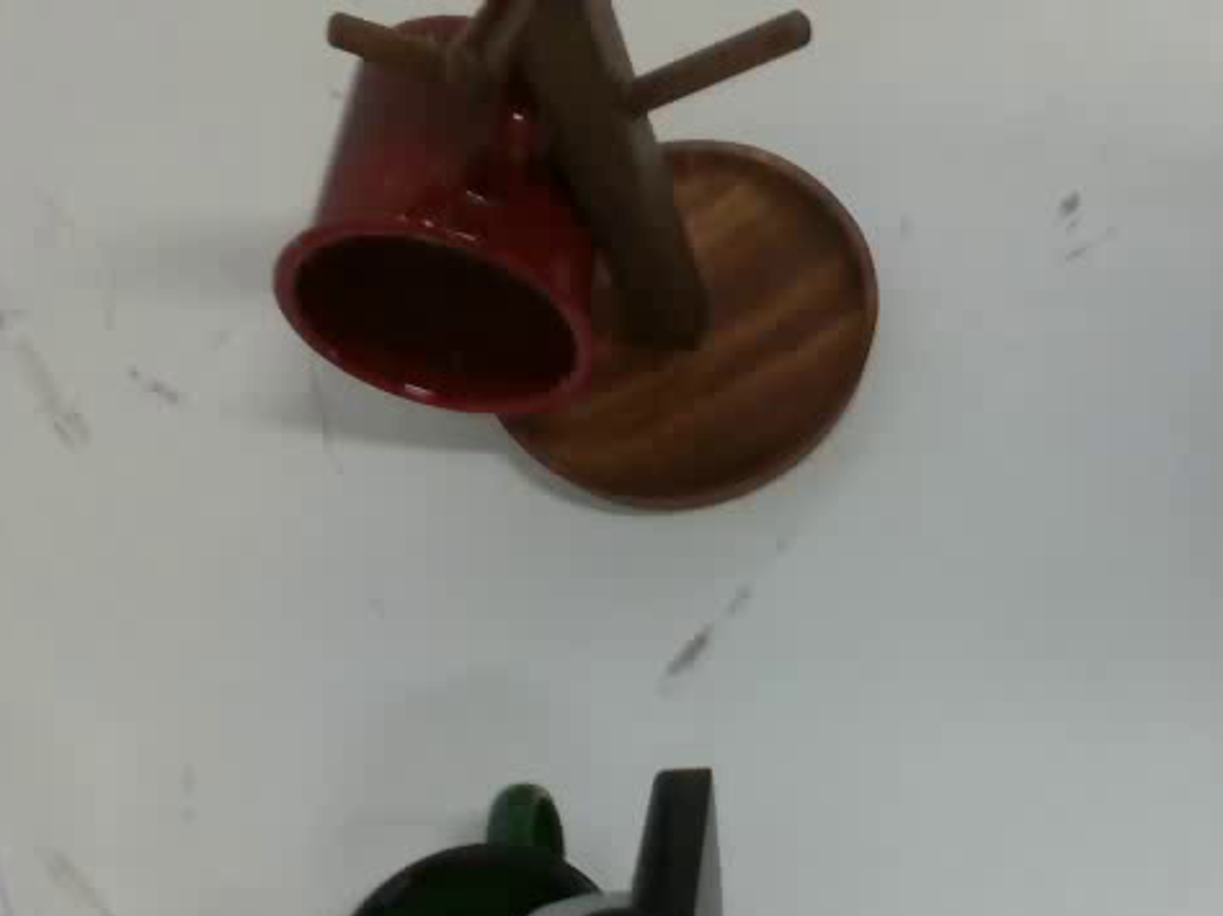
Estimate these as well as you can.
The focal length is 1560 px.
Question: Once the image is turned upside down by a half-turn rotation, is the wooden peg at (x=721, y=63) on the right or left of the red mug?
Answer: Left

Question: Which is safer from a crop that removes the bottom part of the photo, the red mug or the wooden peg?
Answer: The wooden peg

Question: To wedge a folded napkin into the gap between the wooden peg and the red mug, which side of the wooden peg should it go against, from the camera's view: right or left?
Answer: Left

